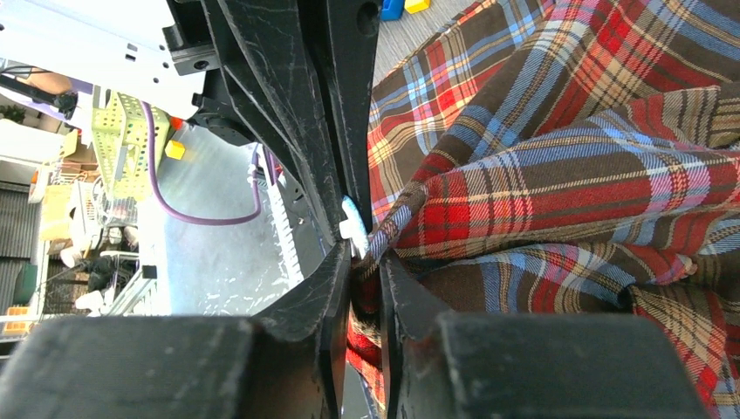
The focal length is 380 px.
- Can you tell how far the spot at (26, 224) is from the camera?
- Roughly 296.4 centimeters from the viewpoint.
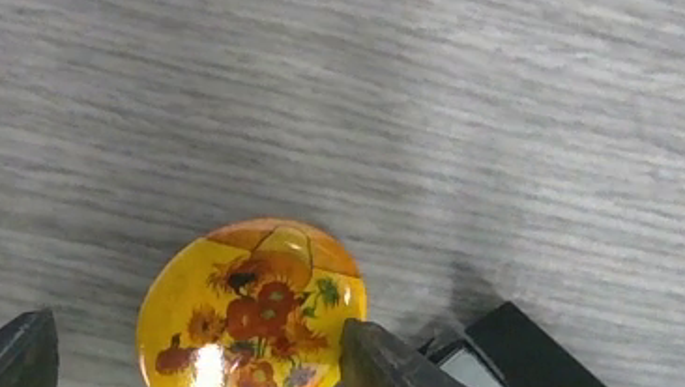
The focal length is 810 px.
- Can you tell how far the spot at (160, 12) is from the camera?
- Roughly 13.4 centimeters from the viewpoint.
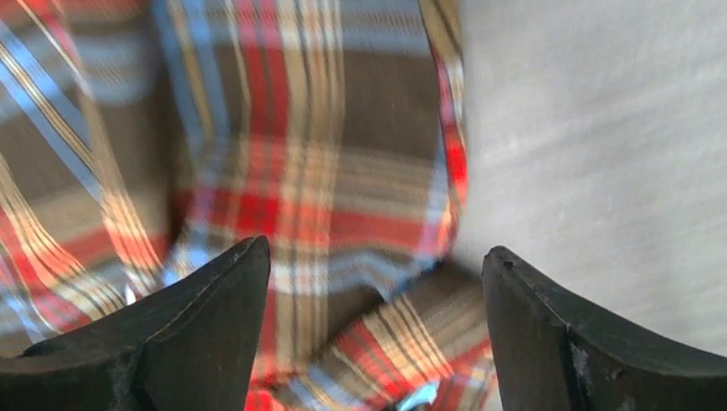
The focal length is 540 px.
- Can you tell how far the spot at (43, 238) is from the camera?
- Roughly 28.7 centimeters from the viewpoint.
